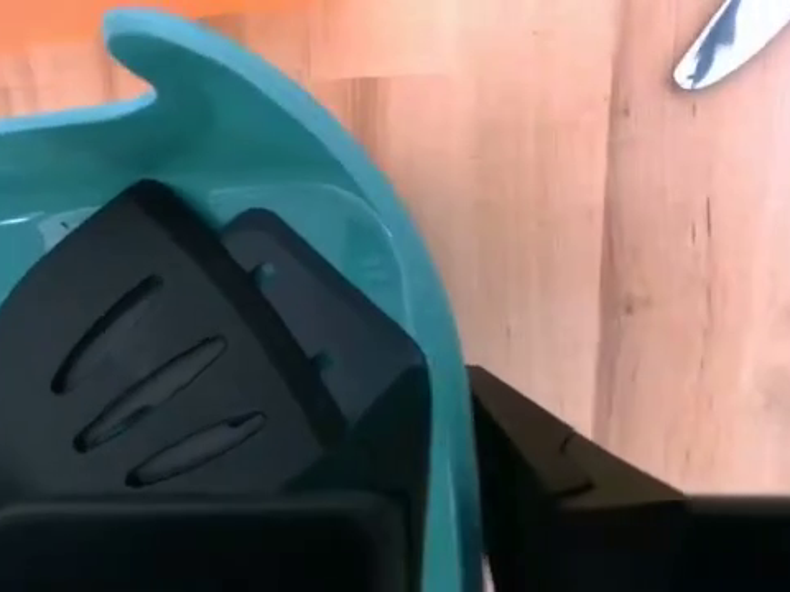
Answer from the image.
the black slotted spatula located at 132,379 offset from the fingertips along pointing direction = 4 centimetres
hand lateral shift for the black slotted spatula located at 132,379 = Left 9 centimetres
